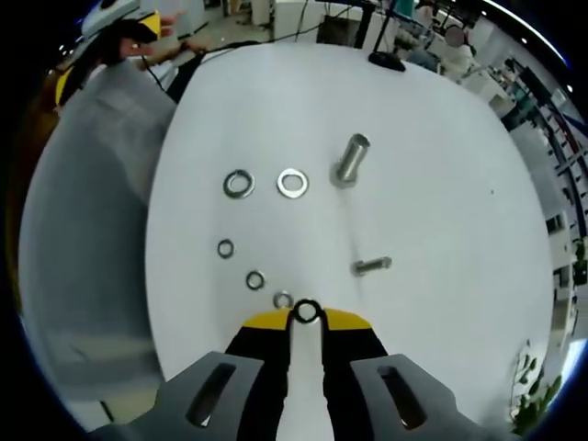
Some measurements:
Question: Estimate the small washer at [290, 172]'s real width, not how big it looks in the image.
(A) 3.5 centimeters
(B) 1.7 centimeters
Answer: (A)

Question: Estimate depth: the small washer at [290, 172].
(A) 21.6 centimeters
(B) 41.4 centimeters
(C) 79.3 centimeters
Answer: (A)

